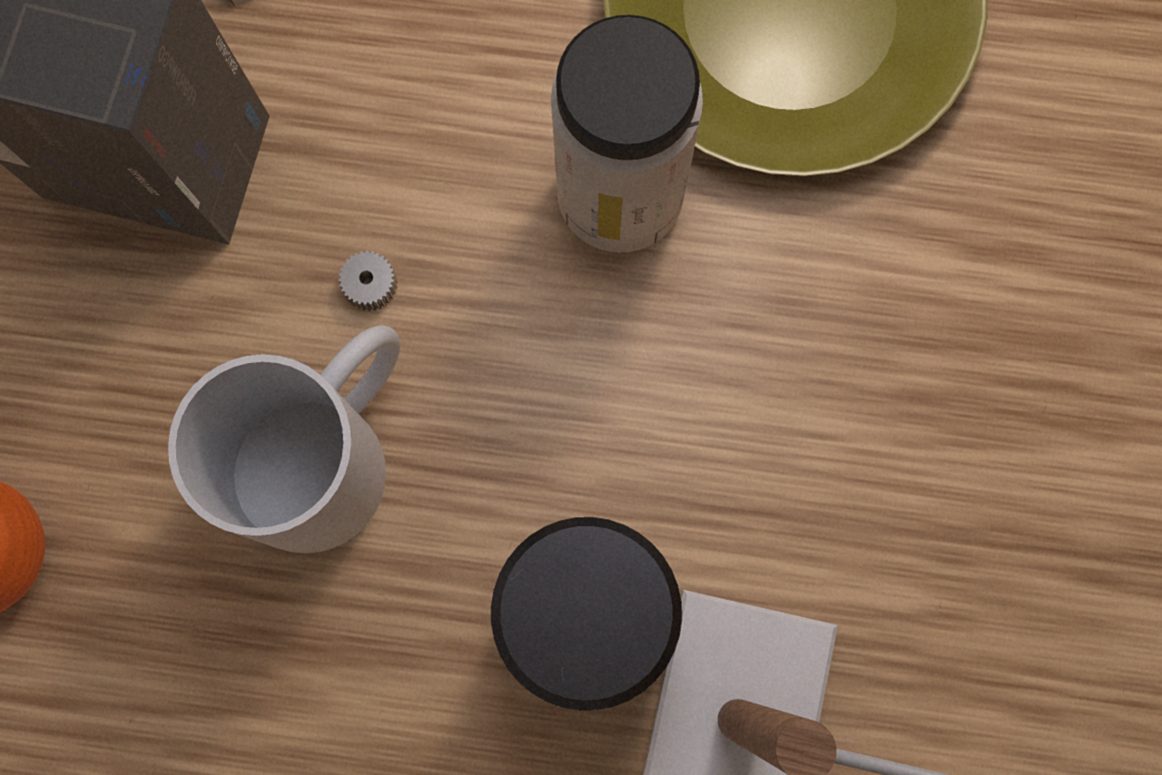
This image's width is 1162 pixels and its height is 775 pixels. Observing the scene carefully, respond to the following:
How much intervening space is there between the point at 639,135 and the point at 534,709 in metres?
0.266

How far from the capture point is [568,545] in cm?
55.2

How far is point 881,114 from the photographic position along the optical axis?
2.248ft

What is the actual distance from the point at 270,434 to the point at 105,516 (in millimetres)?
85

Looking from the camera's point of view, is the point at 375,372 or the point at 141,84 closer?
the point at 141,84

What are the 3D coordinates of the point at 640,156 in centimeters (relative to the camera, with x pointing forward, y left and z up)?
(55.8, -2.3, 9.0)

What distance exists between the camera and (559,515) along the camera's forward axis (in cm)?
66.4

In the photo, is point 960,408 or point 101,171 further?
point 960,408

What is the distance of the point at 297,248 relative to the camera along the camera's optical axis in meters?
0.688

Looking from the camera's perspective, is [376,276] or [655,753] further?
[376,276]

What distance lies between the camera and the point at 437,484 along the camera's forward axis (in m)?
0.667

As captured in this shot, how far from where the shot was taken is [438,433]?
2.203 feet

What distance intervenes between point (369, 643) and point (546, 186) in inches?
9.16

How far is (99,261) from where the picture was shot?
0.688 m

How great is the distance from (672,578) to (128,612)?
267mm

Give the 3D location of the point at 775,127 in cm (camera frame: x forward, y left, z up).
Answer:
(68.9, -9.4, 12.5)

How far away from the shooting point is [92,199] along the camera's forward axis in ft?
2.191
